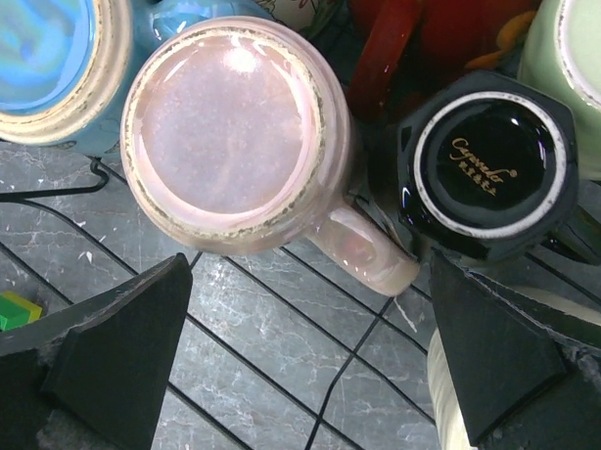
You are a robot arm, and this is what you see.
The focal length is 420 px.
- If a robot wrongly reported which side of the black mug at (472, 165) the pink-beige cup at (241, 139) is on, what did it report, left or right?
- Right
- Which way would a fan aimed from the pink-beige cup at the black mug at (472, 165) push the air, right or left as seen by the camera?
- Right
